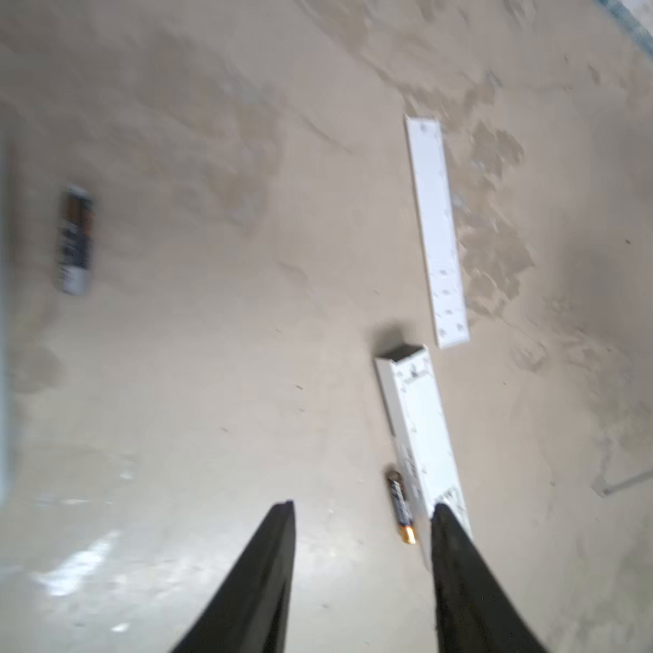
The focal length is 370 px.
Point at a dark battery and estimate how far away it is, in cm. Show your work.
Location: (78, 205)
Edge pixels: (72, 294), (78, 186)
Apparent size = √((78 − 72)² + (294 − 186)²) = 108 px
True size ≈ 4.3 cm
Distance = focal length × true size ÷ apparent size = 370 × 4.3 ÷ 108 = 14.7 cm
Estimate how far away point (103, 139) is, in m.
0.167
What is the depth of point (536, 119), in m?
0.324
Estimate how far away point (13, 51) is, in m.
0.153
